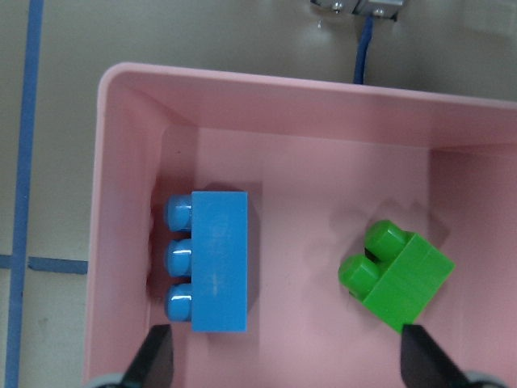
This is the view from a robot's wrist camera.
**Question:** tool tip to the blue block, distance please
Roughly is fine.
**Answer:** Roughly 11 centimeters

